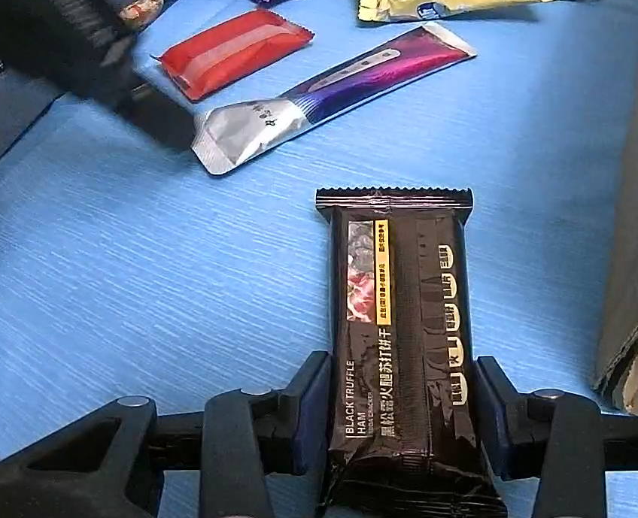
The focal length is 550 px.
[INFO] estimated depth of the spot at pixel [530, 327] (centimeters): 17.8
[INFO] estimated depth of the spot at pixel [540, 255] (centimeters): 19.5
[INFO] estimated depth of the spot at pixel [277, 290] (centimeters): 19.7
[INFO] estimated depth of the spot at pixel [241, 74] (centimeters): 28.4
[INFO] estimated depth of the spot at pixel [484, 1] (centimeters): 29.6
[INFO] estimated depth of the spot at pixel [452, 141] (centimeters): 24.0
